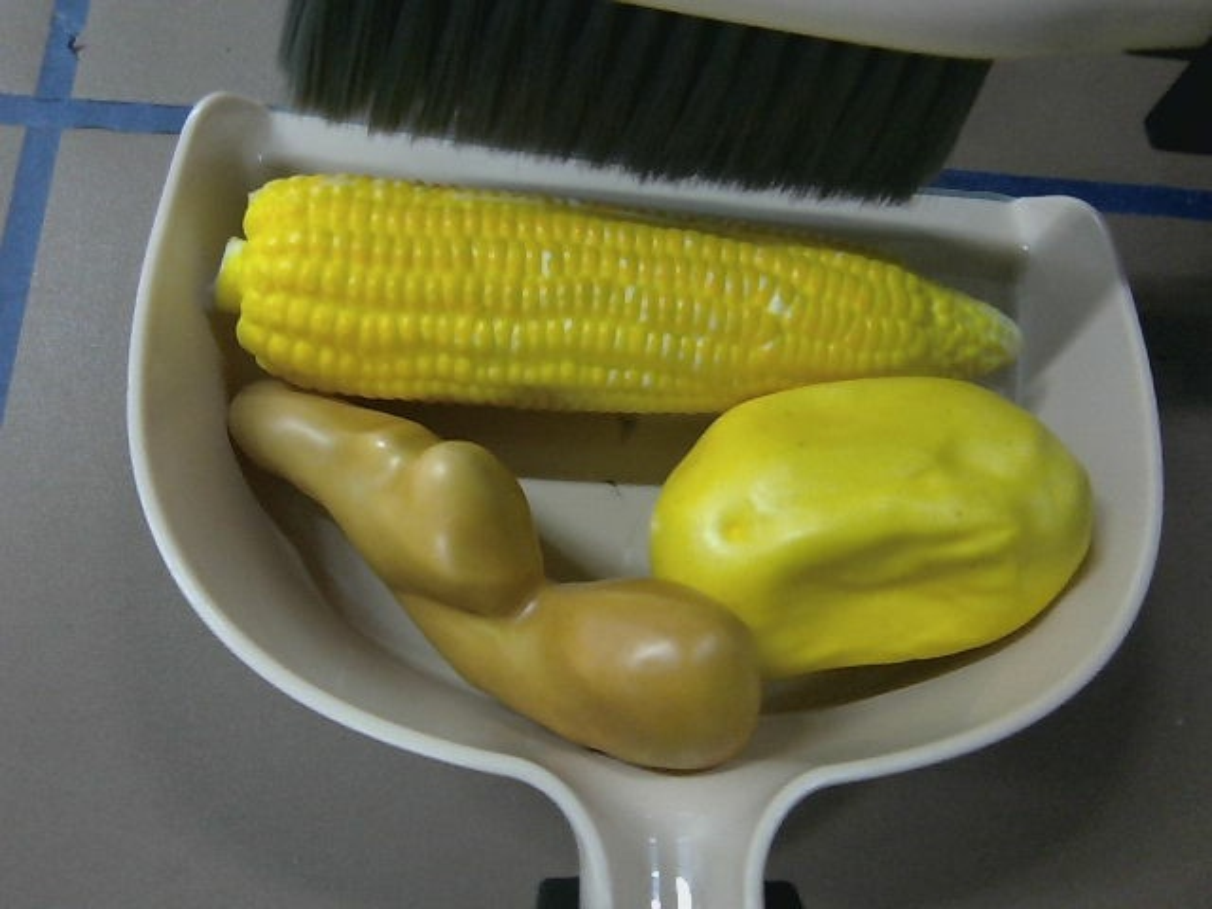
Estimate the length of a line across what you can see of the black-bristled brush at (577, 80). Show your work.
Actual size ~ 13.5 cm
Endpoints: (283, 33), (954, 141)
Apparent size = sqrt((954 - 283)**2 + (141 - 33)**2) = 680 px
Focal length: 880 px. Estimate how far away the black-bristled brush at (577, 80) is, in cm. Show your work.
Depth = focal length * actual size / apparent size = 880 * 13.5 / 680 = 17.5 cm
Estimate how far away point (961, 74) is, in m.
0.172
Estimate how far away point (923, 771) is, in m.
0.222
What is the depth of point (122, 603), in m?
0.220
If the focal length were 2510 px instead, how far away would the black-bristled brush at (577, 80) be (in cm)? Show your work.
Depth = focal length * actual size / apparent size = 2510 * 13.5 / 680 = 49.8 cm
